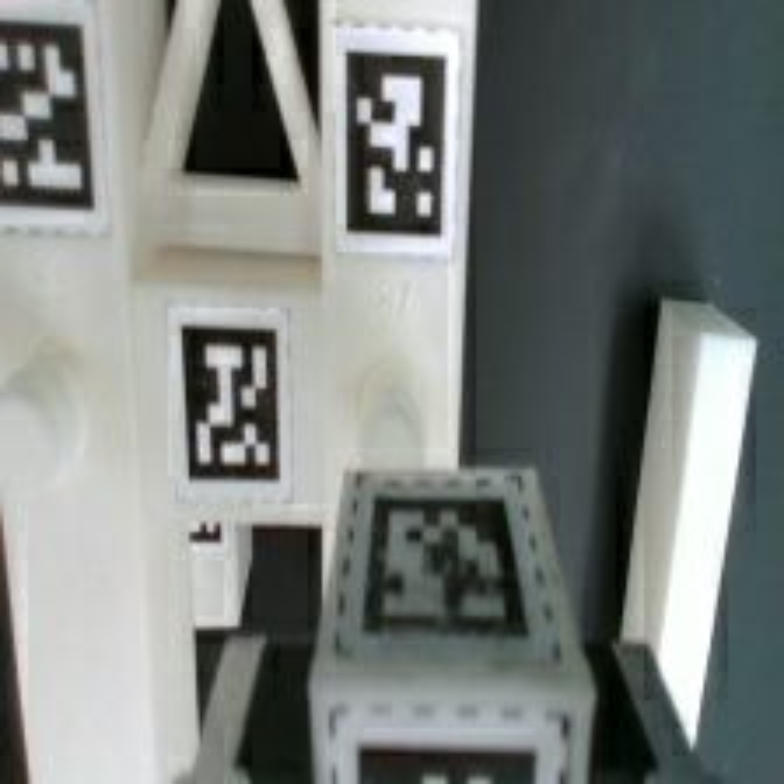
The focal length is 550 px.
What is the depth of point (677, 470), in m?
0.206
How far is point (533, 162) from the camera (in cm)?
21.1
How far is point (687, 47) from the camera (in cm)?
20.5
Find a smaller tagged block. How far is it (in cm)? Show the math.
Pixel: (449, 652)
Edge pixels: (323, 626), (572, 626)
Size in the image = 572 - 323 = 249 px
Real size ≈ 2.9 cm
Distance from the camera = focal length · real size / size in the image = 550 · 2.9 / 249 = 6.4 cm
